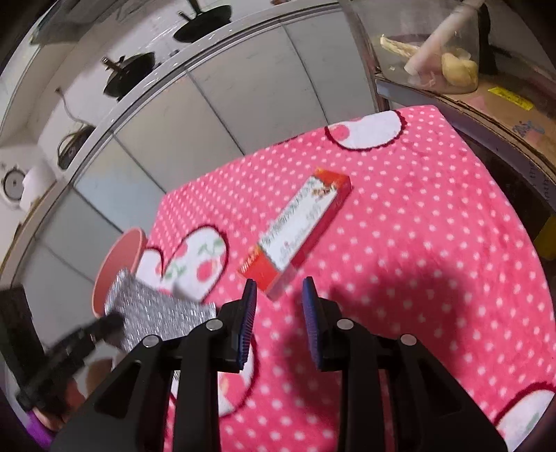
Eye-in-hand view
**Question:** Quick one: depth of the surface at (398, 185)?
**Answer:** 19.1 centimeters

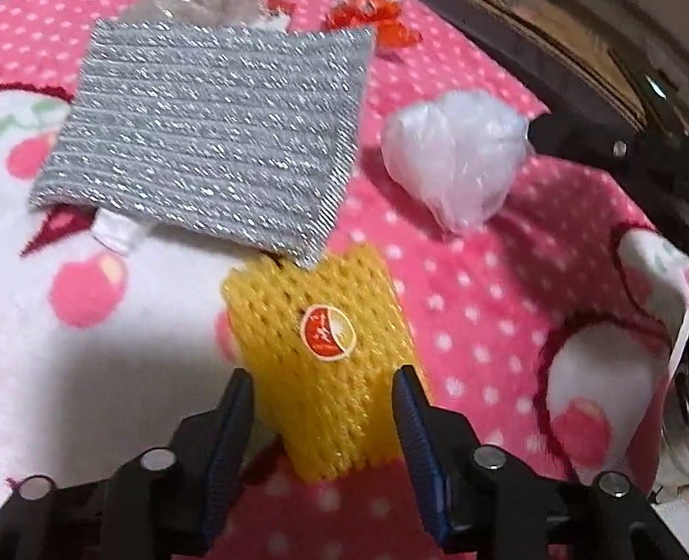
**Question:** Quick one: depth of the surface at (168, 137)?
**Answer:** 14.1 centimeters

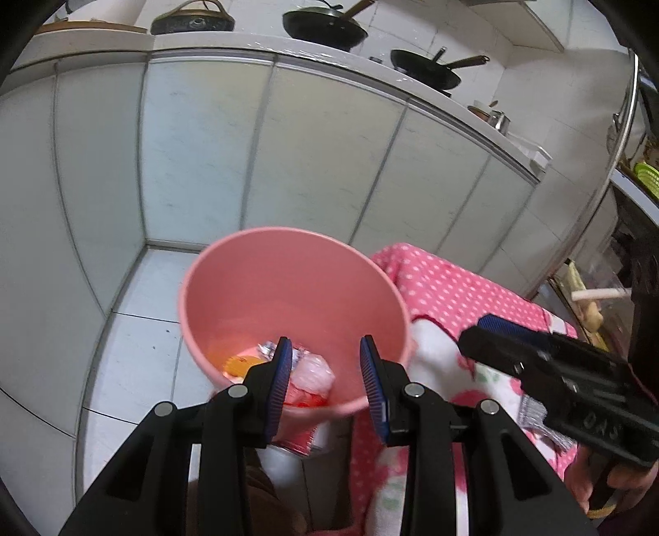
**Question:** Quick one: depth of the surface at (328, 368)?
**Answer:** 36.7 centimeters

